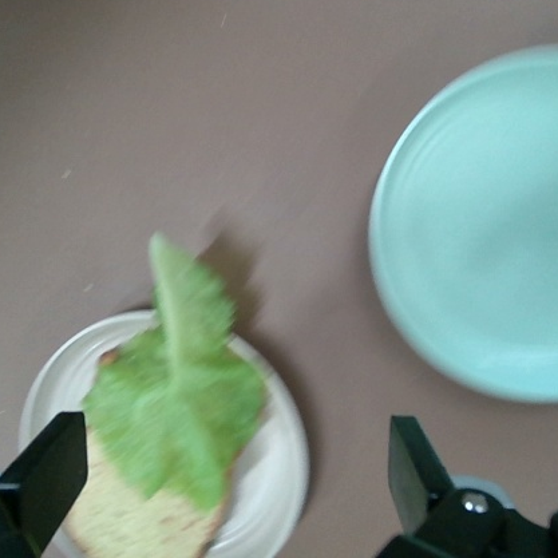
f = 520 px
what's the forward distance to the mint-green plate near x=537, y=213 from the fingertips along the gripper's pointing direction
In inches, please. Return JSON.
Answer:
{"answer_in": 6.1}
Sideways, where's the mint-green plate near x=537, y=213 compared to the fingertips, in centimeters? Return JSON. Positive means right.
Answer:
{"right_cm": 17.0}
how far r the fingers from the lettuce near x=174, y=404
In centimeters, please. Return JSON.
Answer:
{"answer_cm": 17.2}
